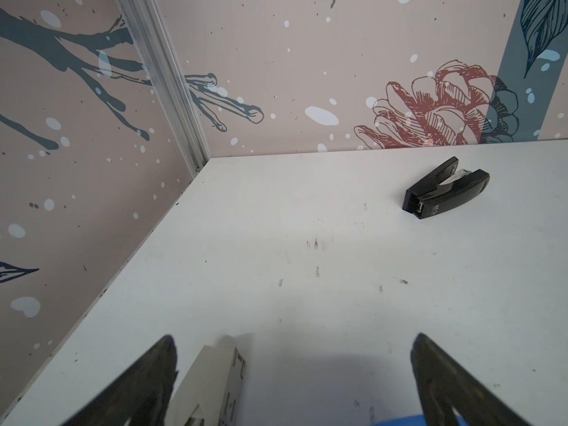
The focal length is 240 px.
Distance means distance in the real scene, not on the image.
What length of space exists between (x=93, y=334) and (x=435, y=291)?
13.01 inches

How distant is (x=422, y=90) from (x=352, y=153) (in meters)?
0.150

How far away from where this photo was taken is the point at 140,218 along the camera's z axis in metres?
0.409

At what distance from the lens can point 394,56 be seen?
375mm

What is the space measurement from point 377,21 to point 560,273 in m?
0.371

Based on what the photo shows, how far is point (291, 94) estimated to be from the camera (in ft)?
1.432

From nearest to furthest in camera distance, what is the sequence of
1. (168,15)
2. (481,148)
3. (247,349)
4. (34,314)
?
(247,349) → (34,314) → (481,148) → (168,15)

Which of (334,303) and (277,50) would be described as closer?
(334,303)

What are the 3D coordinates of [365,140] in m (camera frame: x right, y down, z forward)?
(0.159, -0.133, 0.458)

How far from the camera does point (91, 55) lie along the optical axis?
32.9cm

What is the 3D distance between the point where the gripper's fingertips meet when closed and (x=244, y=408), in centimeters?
12.3

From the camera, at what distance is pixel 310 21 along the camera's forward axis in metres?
0.369

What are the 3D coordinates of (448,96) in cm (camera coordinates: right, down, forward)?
(28.0, -18.4, 39.2)

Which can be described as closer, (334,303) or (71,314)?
(334,303)

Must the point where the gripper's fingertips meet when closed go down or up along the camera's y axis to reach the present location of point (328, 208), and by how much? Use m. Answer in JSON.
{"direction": "up", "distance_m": 0.055}

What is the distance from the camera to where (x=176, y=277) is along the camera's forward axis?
11.01 inches

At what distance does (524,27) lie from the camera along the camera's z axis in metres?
0.326

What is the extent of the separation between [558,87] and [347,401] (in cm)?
52.7

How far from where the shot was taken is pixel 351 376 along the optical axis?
18.1 centimetres

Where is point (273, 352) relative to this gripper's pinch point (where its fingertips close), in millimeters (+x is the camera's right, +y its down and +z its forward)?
(-11, 60, 108)

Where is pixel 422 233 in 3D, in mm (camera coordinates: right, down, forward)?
(158, 21, 267)

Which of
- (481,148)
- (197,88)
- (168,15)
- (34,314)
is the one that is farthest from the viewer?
(197,88)

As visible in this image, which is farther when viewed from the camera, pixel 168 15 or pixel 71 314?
pixel 168 15

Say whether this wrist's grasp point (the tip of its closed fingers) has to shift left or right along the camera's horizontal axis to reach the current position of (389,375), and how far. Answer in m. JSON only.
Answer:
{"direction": "right", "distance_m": 0.076}

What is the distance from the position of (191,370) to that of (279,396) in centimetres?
6.7

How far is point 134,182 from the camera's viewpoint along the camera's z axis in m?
0.398

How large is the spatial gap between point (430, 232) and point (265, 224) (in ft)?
0.651
